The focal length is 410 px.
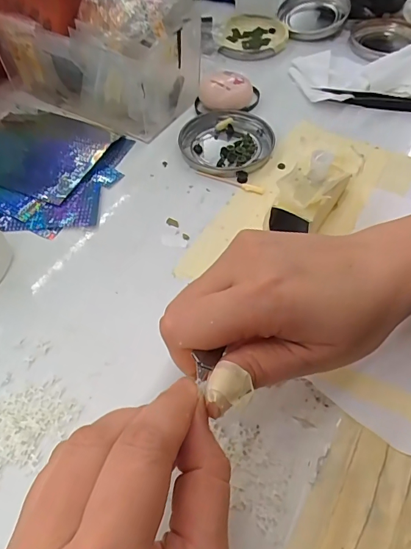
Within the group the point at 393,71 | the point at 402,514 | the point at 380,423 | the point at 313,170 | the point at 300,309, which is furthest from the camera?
the point at 393,71

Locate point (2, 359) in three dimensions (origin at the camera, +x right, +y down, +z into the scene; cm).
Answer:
(-12.4, 5.2, 24.5)

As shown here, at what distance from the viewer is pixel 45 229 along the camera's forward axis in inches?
12.15

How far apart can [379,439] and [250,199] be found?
0.19 metres

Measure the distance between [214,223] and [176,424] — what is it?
20.3 cm

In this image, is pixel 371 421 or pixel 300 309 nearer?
pixel 300 309

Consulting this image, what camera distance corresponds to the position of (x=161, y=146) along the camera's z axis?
14.33 inches

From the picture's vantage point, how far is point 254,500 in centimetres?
19.9

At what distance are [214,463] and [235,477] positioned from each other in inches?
2.89

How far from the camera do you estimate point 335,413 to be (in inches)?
8.92

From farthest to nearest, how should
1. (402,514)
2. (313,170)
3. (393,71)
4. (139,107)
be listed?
(393,71) > (139,107) > (313,170) > (402,514)

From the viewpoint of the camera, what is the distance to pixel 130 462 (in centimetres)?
11.3

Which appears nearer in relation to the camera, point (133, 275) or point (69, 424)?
point (69, 424)

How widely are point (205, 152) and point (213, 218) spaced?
0.253 ft

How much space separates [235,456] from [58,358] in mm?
119

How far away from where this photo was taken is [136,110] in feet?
1.16

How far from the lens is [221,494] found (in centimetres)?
13.7

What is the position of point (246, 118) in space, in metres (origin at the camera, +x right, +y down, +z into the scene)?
(0.036, -0.138, 0.379)

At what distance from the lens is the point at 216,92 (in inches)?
15.03

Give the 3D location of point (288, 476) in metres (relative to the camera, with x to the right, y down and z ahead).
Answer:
(0.042, 0.102, 0.206)

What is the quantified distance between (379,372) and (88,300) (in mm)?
184

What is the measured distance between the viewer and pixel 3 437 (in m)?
0.22

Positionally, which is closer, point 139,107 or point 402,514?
point 402,514
